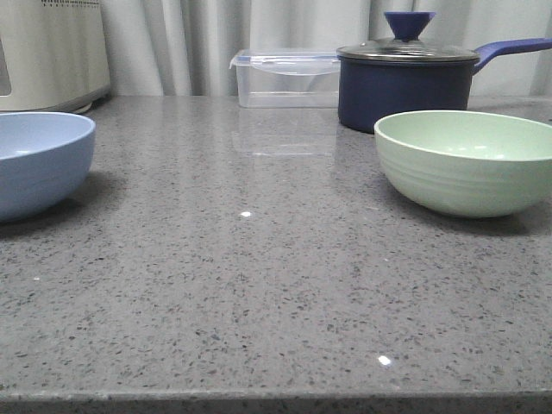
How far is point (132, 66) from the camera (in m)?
0.727
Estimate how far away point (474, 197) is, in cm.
26.6
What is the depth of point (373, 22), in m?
0.750
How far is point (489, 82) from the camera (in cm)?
77.3
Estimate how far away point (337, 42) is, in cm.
73.4
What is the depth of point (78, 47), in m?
0.571
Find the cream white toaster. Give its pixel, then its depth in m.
(56, 52), 0.522 m
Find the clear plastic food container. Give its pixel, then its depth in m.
(295, 78), 0.816 m
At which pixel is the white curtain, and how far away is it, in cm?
(159, 47), 78.9 cm
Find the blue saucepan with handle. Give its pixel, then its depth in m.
(394, 74), 0.473 m
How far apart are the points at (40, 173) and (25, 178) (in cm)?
0.9
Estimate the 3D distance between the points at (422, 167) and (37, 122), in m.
0.314
